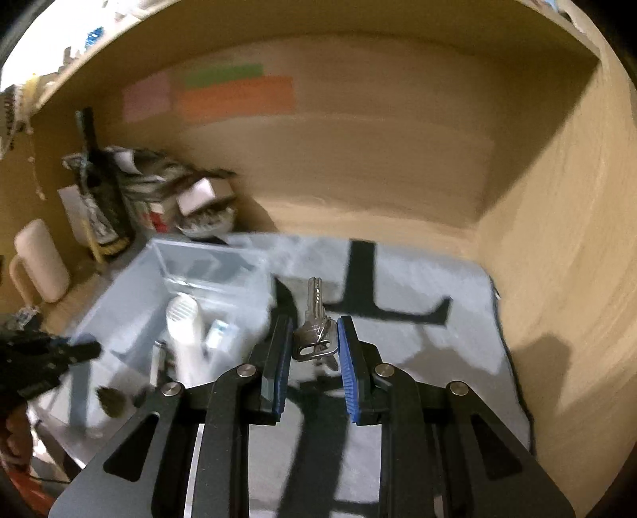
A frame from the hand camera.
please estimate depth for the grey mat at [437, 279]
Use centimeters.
30.2

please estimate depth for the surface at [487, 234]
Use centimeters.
30.3

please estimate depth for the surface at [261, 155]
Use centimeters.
36.6

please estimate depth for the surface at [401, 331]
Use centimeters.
25.2

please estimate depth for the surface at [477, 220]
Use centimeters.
33.5

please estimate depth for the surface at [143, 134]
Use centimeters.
36.3

